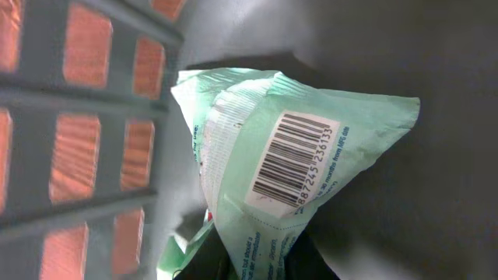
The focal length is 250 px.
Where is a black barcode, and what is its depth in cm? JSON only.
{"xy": [291, 158], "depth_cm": 6.9}
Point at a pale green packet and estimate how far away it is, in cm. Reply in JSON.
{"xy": [294, 135], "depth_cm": 7.0}
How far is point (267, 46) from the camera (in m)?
0.095
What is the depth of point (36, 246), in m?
0.071
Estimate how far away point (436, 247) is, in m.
0.081
